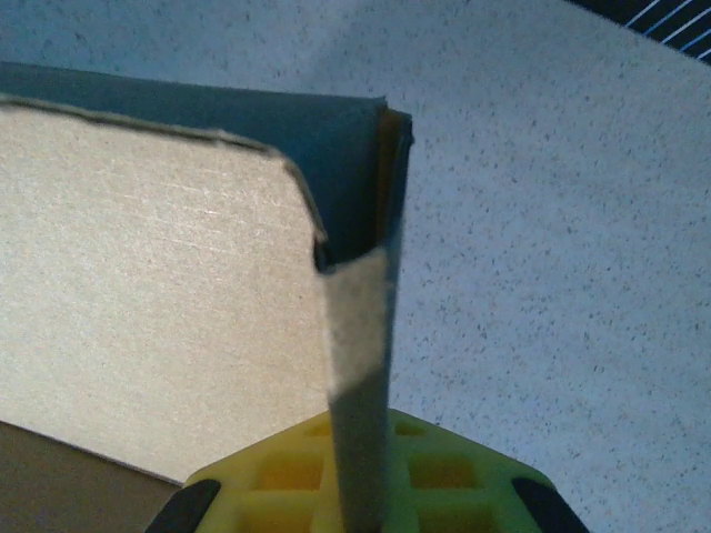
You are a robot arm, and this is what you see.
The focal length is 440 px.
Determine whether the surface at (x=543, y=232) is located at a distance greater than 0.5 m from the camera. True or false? false
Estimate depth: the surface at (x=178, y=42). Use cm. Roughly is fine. 28 cm
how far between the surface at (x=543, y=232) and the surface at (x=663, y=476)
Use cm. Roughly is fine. 21 cm
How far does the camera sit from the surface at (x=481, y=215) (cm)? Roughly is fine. 32 cm
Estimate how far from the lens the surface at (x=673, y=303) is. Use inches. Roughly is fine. 14 in
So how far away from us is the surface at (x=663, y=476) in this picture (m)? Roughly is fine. 0.33 m
